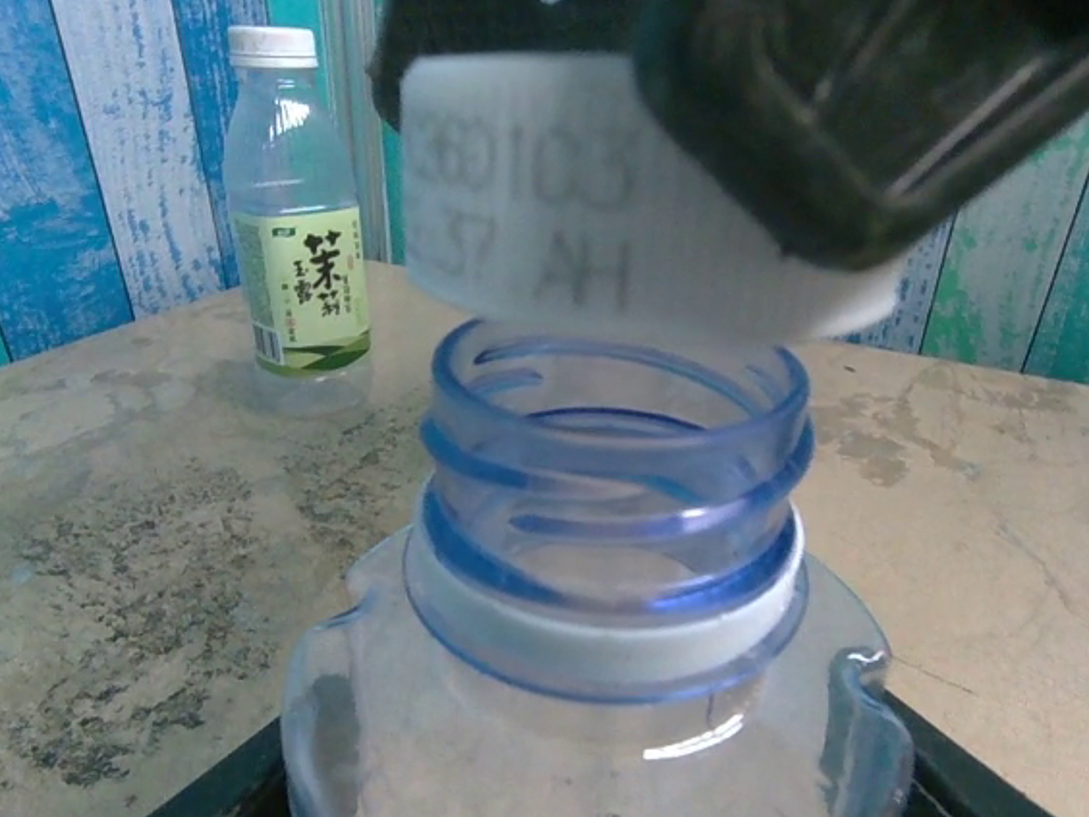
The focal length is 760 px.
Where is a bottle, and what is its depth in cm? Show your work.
Position in the image: (288, 182)
Opposite edges: (263, 28), (328, 413)
Size in the image = sqrt((328 - 263)^2 + (413 - 28)^2) = 390 px
Physical size: about 19.9 cm
Distance = focal length * physical size / size in the image = 760 * 19.9 / 390 = 38.8 cm
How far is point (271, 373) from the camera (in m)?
0.426
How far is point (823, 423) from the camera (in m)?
0.469
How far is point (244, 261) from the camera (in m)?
0.396
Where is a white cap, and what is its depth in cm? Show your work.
Position in the image: (259, 47)
Opposite edges: (230, 45), (313, 48)
Size in the image = sqrt((313 - 230)^2 + (48 - 45)^2) = 83 px
Physical size: about 3.8 cm
Distance = focal length * physical size / size in the image = 760 * 3.8 / 83 = 34.8 cm
